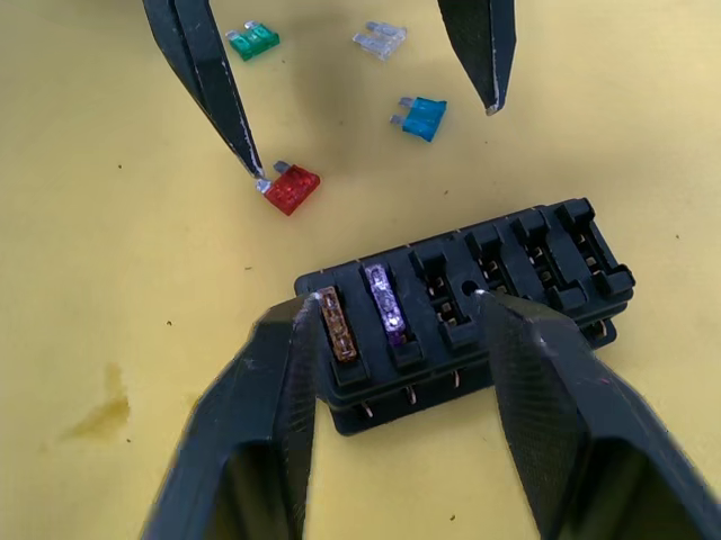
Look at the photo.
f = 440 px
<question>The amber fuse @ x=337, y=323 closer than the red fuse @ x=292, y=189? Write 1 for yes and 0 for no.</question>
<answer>1</answer>
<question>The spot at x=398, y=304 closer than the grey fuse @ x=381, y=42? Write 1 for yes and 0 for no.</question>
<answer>1</answer>
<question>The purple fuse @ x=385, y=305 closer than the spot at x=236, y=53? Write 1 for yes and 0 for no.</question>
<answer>1</answer>
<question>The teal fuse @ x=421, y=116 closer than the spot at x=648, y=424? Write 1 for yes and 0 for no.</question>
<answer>0</answer>
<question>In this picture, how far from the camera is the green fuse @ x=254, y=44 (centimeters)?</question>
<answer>18.6cm.</answer>
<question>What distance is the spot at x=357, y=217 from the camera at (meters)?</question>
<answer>0.162m.</answer>
